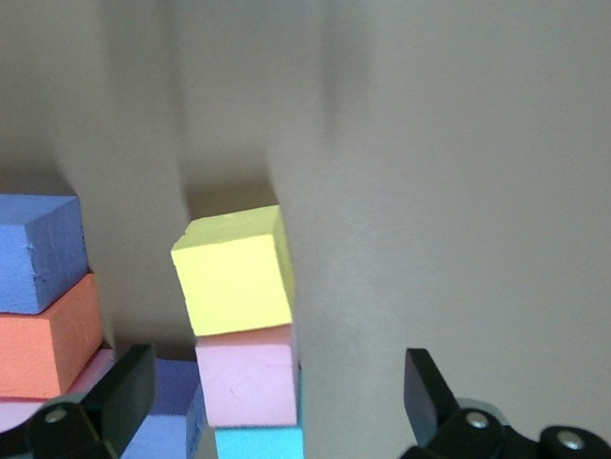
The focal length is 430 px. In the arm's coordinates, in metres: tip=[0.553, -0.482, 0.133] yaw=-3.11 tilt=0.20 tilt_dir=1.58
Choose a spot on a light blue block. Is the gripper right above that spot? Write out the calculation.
Light blue block: at (242, 446)
Going straight down, the gripper lands at: (292, 246)
Error right in the image ≈ -0.032 m
Error up in the image ≈ -0.108 m
Image right, in the arm's axes = (cos(yaw), sin(yaw)) = (cos(-3.11), sin(-3.11)) = (-1.000, -0.032)
Image up, in the arm's axes = (-sin(yaw), cos(yaw)) = (0.032, -1.000)
Move = error right * image right + error up * image up = -0.032 * (-1.000, -0.032) + (-0.108) * (0.032, -1.000) = (0.029, 0.109) m
Target = tip + move = (0.553, -0.482) + (0.029, 0.109) = (0.582, -0.373) m
Length of the move = sqrt(0.029^2 + 0.109^2) = 0.113 m
Lined up (within 0.02 m)? 0.113 >= 0.02, so no
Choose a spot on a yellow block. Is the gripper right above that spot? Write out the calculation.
Yellow block: at (232, 264)
Going straight down, the gripper lands at: (292, 246)
Error right in the image ≈ -0.032 m
Error up in the image ≈ 0.009 m (as if seen from straight overhead; perspective puts the point's pixel below the landing spot)
Image right, in the arm's axes = (cos(yaw), sin(yaw)) = (cos(-3.11), sin(-3.11)) = (-1.000, -0.032)
Image up, in the arm's axes = (-sin(yaw), cos(yaw)) = (0.032, -1.000)
Move = error right * image right + error up * image up = -0.032 * (-1.000, -0.032) + 0.009 * (0.032, -1.000) = (0.032, -0.008) m
Target = tip + move = (0.553, -0.482) + (0.032, -0.008) = (0.585, -0.490) m
Length of the move = sqrt(0.032^2 + (-0.008)^2) = 0.033 m
Lined up (within 0.02 m)? 0.033 >= 0.02, so no
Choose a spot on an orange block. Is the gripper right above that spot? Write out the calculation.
Orange block: at (15, 355)
Going straight down, the gripper lands at: (292, 246)
Error right in the image ≈ -0.175 m
Error up in the image ≈ -0.054 m
Image right, in the arm's axes = (cos(yaw), sin(yaw)) = (cos(-3.11), sin(-3.11)) = (-1.000, -0.032)
Image up, in the arm's axes = (-sin(yaw), cos(yaw)) = (0.032, -1.000)
Move = error right * image right + error up * image up = -0.175 * (-1.000, -0.032) + (-0.054) * (0.032, -1.000) = (0.173, 0.060) m
Target = tip + move = (0.553, -0.482) + (0.173, 0.060) = (0.726, -0.422) m
Length of the move = sqrt(0.173^2 + 0.060^2) = 0.183 m
Lined up (within 0.02 m)? 0.183 >= 0.02, so no
